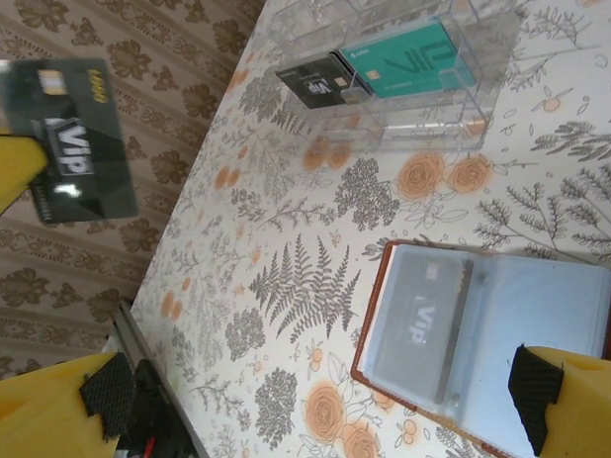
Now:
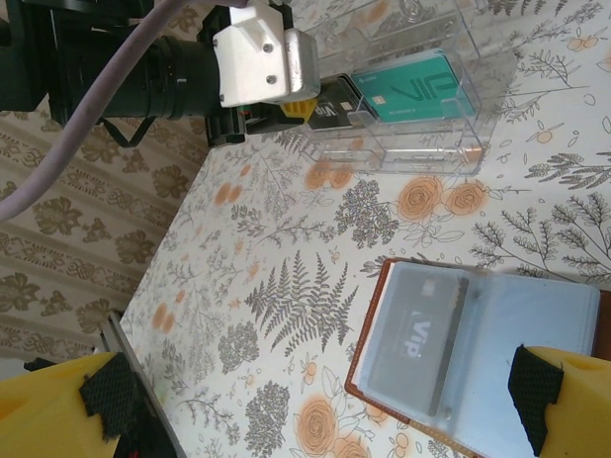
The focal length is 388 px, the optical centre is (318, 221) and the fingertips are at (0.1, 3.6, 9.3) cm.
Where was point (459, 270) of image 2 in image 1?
[463, 252]
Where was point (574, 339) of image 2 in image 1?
[587, 322]
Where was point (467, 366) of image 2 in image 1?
[473, 352]
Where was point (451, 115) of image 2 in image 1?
[450, 86]
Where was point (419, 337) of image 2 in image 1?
[424, 323]
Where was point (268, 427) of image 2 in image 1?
[277, 414]
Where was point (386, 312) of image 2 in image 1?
[389, 297]
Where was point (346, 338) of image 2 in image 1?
[350, 324]
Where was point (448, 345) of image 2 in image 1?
[454, 331]
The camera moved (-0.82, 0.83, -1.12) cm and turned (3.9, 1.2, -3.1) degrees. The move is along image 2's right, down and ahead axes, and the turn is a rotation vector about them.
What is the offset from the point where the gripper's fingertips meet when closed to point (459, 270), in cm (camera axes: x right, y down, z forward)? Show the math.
Match in image 1: (463, 252)
Lens distortion: small
Without the rotation = (463, 252) rotated by (-3.9, -1.2, 3.1) degrees = (452, 286)
Disparity in y = 286 - 270 = 16 px
Pixels from centre = 286 - 221 = 65 px
Depth = (focal length · move down - pixels from centre · move ahead) / disparity = (388 · 0.83 - 65 · (-1.12)) / 16 = (322.04 - (-72.8)) / 16 = 394.84 / 16 = 24.7 cm
Right of the camera = (x - centre x) · depth / focal length = (459 - 318) · 24.7 / 388 = 9.0 cm
Down from the camera = (y - centre y) · depth / focal length = (270 - 221) · 24.7 / 388 = 3.1 cm
From the fingertips = (right, down, depth) - fingertips = (9.0, 3.1, 24.7) - (0.1, 3.6, 9.3) = (8.9, -0.5, 15.4) cm
If I closed now, would that point be between the fingertips? no
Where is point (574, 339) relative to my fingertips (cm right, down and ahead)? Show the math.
Match in image 1: (587, 322)
Lens distortion: small
Without the rotation = (587, 322) rotated by (-3.9, -1.2, 3.1) degrees = (574, 364)
Disparity in y = 364 - 339 = 25 px
Pixels from centre = 364 - 221 = 143 px
Depth = (focal length · move down - pixels from centre · move ahead) / disparity = (388 · 0.83 - 143 · (-1.12)) / 25 = (322.04 - (-160.16)) / 25 = 482.2 / 25 = 19.3 cm
Right of the camera ≈ 13.0 cm
Down from the camera ≈ 6.0 cm
From the fingertips = (right, down, depth) - fingertips = (13.0, 6.0, 19.3) - (0.1, 3.6, 9.3) = (12.9, 2.4, 10.0) cm
If I closed now, would that point be between the fingertips? no
